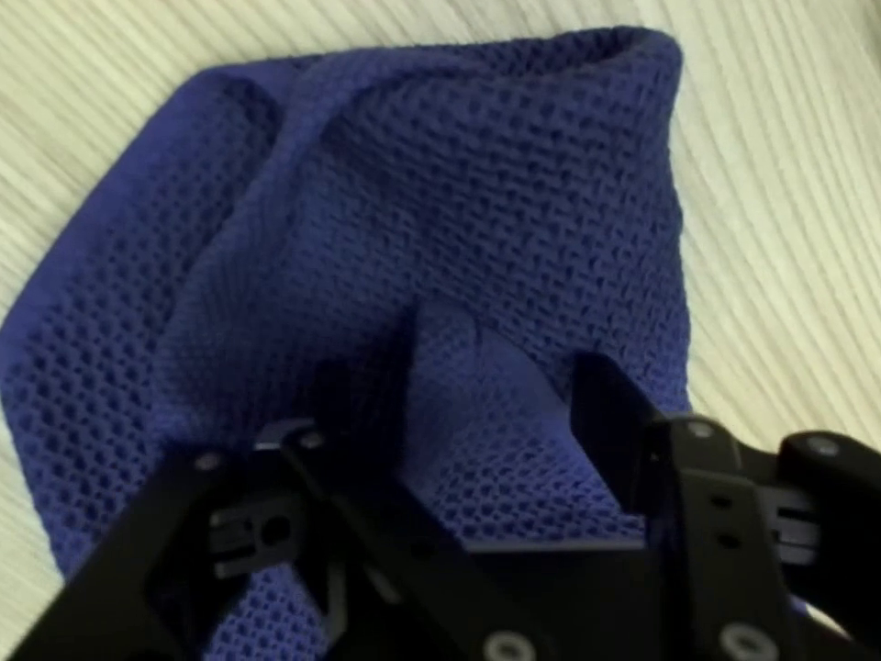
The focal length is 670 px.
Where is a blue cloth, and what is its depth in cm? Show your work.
Pixel: (391, 209)
Edges: (3, 327), (681, 277)
Size in pixels = sqrt((681 - 3)^2 + (327 - 277)^2) = 680 px
Real size: about 16.4 cm
Depth = focal length * real size / size in pixels = 670 * 16.4 / 680 = 16.2 cm
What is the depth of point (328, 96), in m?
0.134
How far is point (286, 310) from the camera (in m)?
0.168
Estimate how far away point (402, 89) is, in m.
0.137
